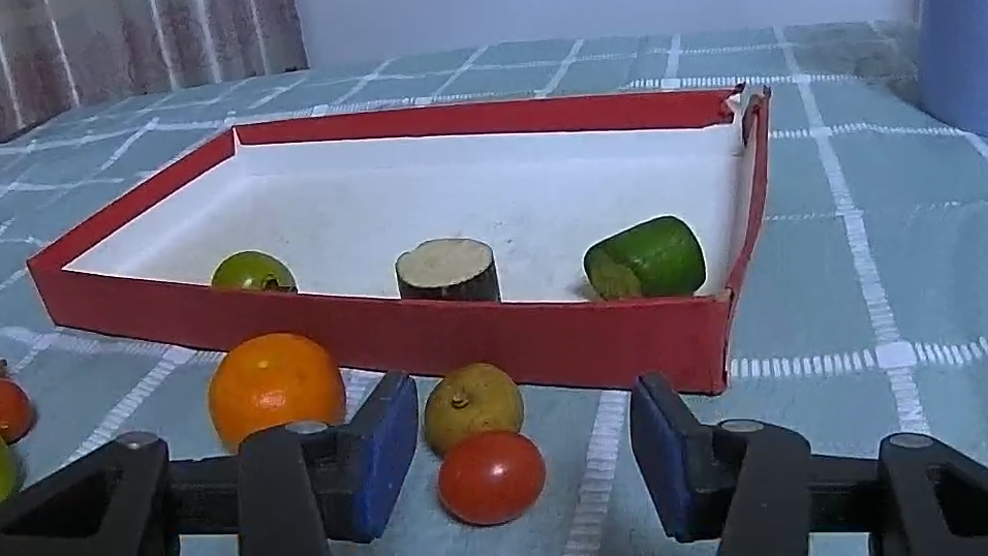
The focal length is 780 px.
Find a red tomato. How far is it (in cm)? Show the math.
Location: (490, 480)
Edge pixels: (438, 478), (545, 478)
Apparent size = 545 − 438 = 107 px
Physical size ≈ 2.8 cm
Depth = focal length × physical size / apparent size = 780 × 2.8 / 107 = 20.4 cm
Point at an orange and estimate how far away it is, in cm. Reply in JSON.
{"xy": [277, 376], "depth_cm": 21.9}
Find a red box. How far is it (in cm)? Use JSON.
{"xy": [329, 194], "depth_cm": 42.0}
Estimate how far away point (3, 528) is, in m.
0.063
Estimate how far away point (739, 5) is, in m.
1.081
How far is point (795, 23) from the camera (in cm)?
105.1
